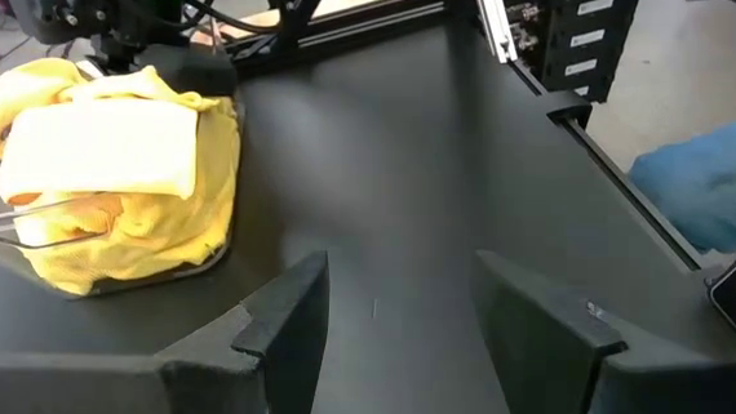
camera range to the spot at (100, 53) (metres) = 0.316
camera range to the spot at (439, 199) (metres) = 0.326
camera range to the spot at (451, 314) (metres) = 0.262
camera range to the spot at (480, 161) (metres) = 0.345
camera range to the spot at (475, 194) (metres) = 0.323
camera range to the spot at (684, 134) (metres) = 1.382
